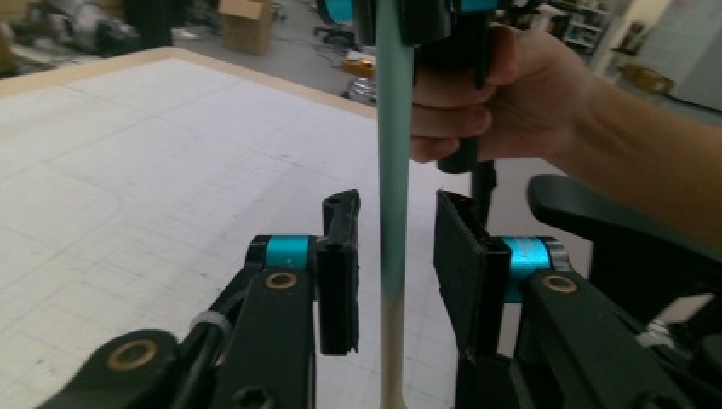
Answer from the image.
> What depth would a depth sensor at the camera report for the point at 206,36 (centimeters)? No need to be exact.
292
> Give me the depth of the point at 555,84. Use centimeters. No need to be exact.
22
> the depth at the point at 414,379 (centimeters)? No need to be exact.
23
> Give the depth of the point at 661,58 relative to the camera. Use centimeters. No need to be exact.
362
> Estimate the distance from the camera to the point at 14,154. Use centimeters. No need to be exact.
32
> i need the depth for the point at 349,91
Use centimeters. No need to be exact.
229
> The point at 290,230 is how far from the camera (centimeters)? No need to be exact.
31
